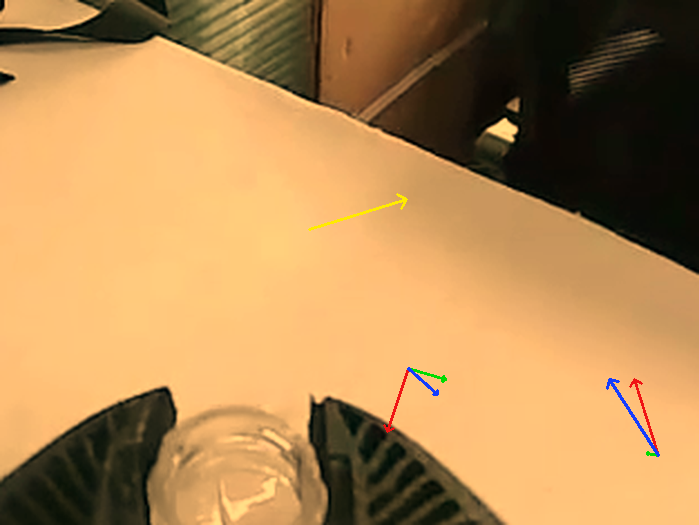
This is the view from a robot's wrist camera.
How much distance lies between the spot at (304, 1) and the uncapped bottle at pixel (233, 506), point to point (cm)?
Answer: Just about 125.8 cm.
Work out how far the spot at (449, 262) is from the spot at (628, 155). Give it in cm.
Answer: Approximately 17.7 cm.
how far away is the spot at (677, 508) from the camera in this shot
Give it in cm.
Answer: Depth: 45.4 cm.
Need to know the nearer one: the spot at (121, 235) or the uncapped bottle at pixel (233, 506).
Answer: Pretty sure it's the uncapped bottle at pixel (233, 506).
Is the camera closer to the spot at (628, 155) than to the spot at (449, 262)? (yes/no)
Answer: no
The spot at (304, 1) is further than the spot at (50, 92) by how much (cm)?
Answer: It's 65.2 cm farther away.
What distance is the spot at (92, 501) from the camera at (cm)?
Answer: About 10.7 cm.
